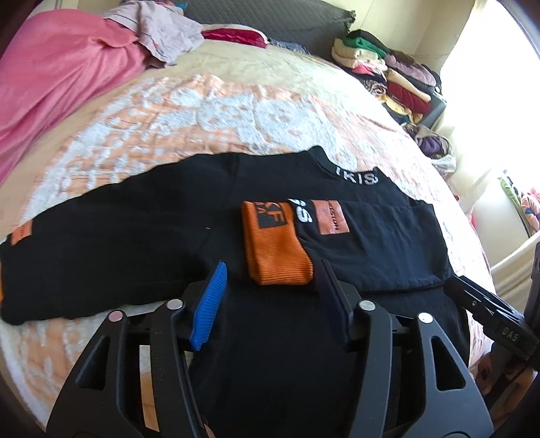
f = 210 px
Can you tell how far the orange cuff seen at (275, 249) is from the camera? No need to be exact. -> 19 cm.
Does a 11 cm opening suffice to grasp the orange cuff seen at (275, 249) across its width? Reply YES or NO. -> YES.
